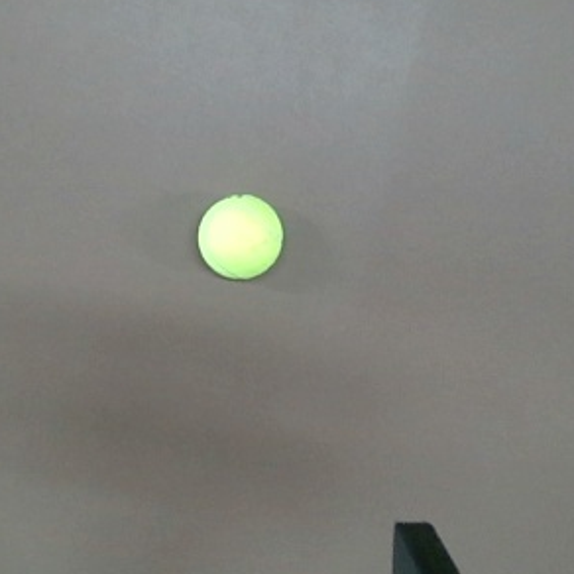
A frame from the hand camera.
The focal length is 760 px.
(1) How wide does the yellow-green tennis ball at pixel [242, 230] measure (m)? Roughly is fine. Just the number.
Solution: 0.06
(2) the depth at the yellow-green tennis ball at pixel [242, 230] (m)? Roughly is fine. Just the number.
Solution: 0.58
